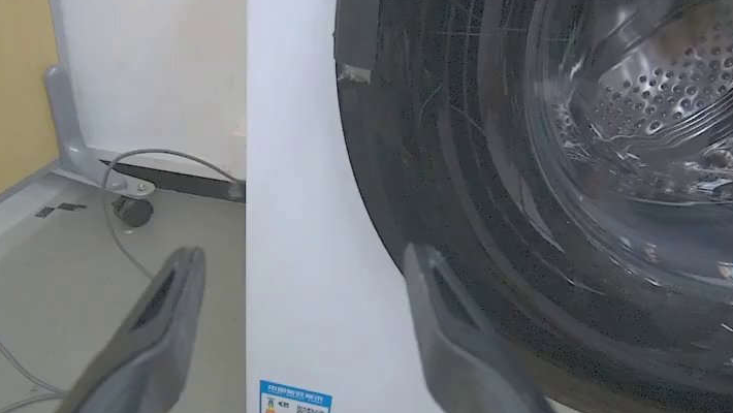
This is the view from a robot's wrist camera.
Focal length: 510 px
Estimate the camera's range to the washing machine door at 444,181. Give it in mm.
~293 mm

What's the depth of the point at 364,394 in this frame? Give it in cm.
~43.0 cm

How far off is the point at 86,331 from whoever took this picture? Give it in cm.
~64.3 cm

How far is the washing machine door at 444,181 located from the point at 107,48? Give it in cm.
~78.8 cm

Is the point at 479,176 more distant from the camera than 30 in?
No

